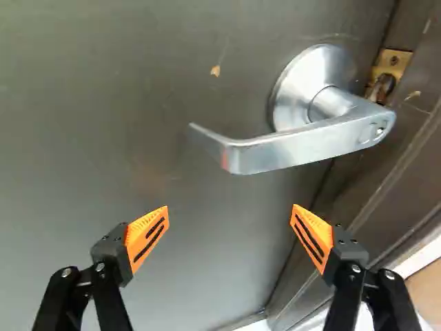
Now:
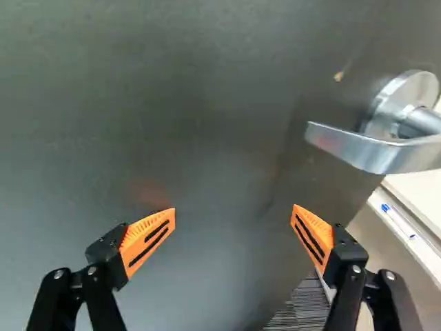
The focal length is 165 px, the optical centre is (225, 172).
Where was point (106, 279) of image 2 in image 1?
on the gripper
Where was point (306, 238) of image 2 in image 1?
on the gripper
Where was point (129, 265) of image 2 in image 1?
moved
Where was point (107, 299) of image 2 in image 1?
on the gripper
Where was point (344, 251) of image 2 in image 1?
on the gripper
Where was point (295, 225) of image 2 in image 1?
on the gripper
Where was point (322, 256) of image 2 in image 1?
on the gripper
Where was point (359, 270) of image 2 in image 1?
on the gripper
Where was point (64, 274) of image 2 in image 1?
on the gripper
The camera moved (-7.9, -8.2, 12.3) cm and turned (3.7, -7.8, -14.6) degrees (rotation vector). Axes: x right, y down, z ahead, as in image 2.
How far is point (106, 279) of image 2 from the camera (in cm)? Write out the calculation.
Match in image 1: it moves with the camera, so can't triangulate
Depth by eye ≈ 9.7 cm
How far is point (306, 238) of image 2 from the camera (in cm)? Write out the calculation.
Match in image 1: it moves with the camera, so can't triangulate
Depth by eye ≈ 15.1 cm
